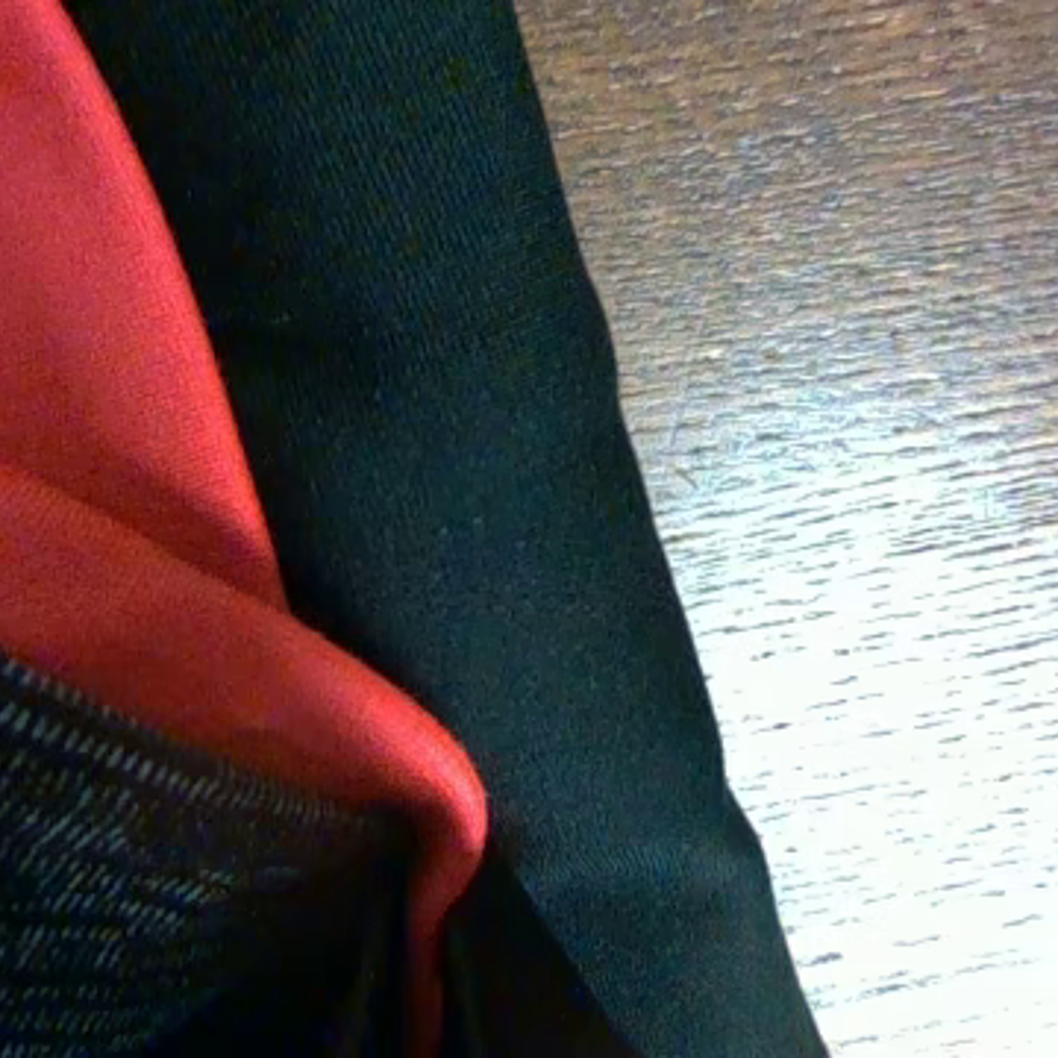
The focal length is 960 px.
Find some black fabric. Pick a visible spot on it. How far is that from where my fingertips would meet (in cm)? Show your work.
Where the fingertips would meet: at (409, 876), depth ≈ 9.5 cm
Black fabric: at (333, 116), depth ≈ 7.8 cm
Forward = object depth - fingertip depth = 7.8 - 9.5 = -1.7 cm
Right of the fingertips ≈ -0.6 cm
Down from the fingertips ≈ -6.8 cm
Distance = √(forward² + right² + down²) = √((-1.7)² + (-0.6)² + (-6.8)²) = 7.0 cm
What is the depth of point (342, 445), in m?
0.087
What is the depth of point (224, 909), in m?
0.086
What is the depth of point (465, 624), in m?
0.093
